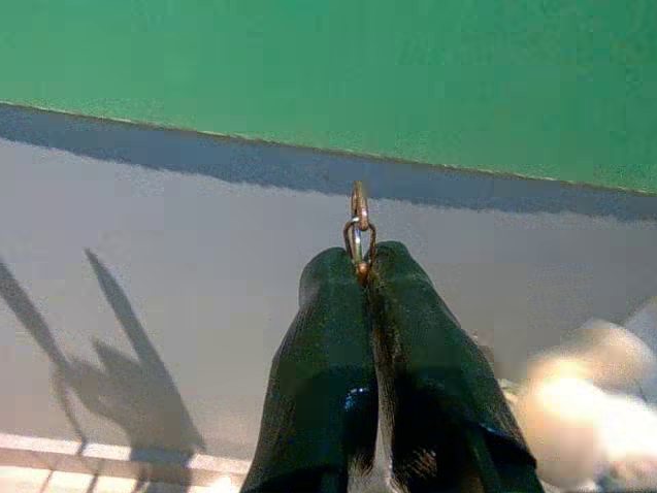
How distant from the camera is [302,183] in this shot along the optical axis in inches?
9.98

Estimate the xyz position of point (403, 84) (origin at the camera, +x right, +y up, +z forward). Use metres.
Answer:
(0.037, 0.079, 0.204)

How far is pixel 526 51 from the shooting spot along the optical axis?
19.0cm

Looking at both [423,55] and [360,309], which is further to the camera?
[423,55]

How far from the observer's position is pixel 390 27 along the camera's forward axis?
18.6 cm

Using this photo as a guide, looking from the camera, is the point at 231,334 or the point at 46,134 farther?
the point at 231,334

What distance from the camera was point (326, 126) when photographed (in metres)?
0.222

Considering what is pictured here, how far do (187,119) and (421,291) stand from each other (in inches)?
7.50

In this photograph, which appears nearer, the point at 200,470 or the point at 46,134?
the point at 46,134

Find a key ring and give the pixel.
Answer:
[357,227]

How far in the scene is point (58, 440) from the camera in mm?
640

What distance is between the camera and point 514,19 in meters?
0.181

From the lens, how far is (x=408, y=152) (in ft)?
0.753

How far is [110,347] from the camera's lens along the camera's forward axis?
0.426m

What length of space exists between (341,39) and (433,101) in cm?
5.4

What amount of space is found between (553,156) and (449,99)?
0.227 ft

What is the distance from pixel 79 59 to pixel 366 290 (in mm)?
200

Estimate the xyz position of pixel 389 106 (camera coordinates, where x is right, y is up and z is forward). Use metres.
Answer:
(0.031, 0.071, 0.212)
